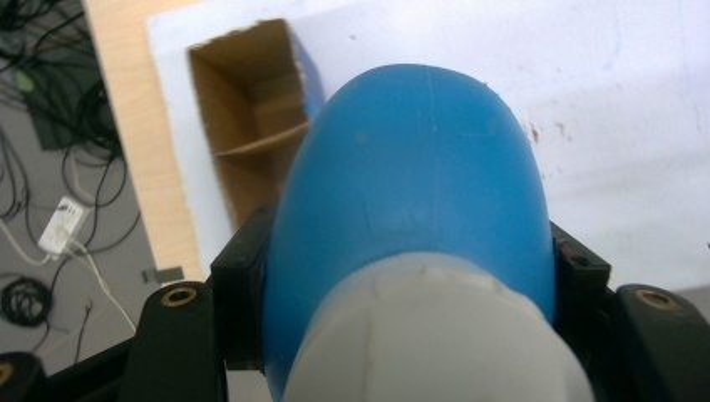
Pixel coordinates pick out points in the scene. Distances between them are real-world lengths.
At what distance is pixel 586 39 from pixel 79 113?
141.9cm

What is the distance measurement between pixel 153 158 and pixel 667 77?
2.282 ft

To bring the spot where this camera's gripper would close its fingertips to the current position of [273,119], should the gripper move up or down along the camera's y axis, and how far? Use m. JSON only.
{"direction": "up", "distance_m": 0.117}

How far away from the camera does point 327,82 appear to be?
48.3cm

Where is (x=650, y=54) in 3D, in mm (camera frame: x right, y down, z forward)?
(366, -182, 447)

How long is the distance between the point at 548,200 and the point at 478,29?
0.239 m

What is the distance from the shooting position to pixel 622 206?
47.0 centimetres

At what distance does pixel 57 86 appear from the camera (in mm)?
1189

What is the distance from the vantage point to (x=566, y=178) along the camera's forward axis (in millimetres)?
472

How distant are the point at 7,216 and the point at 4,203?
4.9 cm

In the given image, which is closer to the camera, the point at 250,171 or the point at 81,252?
the point at 250,171

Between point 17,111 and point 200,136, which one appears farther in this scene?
point 17,111

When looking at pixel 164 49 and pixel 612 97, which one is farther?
pixel 164 49

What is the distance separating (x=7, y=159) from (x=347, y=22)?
4.769 ft

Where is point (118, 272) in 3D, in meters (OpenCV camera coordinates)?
(-0.848, 0.252, 1.289)

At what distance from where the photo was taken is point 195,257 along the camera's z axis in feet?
1.789

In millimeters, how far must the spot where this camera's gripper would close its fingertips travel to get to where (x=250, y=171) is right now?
328

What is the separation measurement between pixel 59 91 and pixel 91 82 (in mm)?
118

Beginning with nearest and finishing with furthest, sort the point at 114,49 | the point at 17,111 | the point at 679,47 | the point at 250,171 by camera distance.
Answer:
the point at 250,171, the point at 679,47, the point at 114,49, the point at 17,111

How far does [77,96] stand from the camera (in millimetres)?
1186

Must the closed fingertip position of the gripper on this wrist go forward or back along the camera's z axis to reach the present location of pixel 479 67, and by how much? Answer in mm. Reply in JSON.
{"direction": "forward", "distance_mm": 352}

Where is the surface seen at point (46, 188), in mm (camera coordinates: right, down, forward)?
(-1090, -46, 1269)

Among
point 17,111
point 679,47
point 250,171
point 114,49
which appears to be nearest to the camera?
point 250,171

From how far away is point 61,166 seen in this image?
125.4cm

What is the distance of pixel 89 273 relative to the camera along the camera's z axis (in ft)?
4.259

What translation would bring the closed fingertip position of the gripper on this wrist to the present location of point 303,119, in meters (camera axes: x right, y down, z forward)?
(-0.078, -0.116, 0.371)

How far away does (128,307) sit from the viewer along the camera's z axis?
4.272 feet
